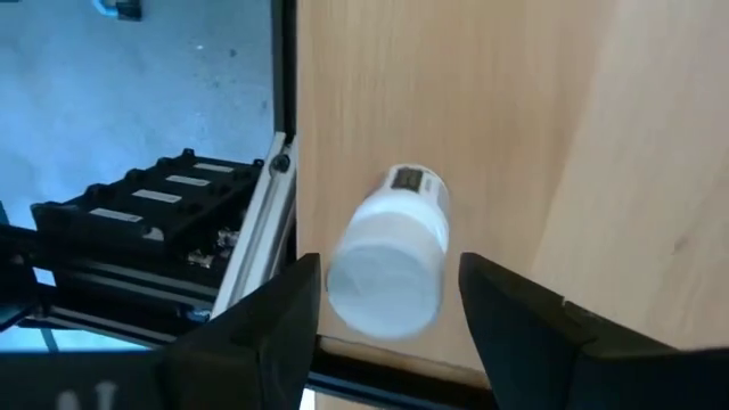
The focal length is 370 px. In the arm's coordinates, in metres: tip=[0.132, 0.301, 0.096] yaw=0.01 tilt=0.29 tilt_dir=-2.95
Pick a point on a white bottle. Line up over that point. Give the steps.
White bottle: pixel (408, 295)
Going straight down, the gripper lands at: (425, 198)
Offset right in the image ≈ 0.008 m, ignoring height (the point only appears left of the landing spot because of the viewpoint)
Offset up in the image ≈ 0.016 m, ignoring height (the point only appears below the landing spot because of the viewpoint)
Image right, in the arm's axes = (cos(yaw), sin(yaw)) = (cos(0.01), sin(0.01)) = (1.000, 0.010)
Image up, in the arm's axes = (-sin(yaw), cos(yaw)) = (-0.010, 1.000)
Move = offset right × image right + offset up × image up = 0.008 × (1.000, 0.010) + 0.016 × (-0.010, 1.000) = (0.008, 0.016) m
New position = tip + move = (0.132, 0.301) + (0.008, 0.016) = (0.140, 0.317) m
Length of the move = √(0.008² + 0.016²) = 0.018 m
Lined up already (within 0.02 m)? 0.018 < 0.02, so yes
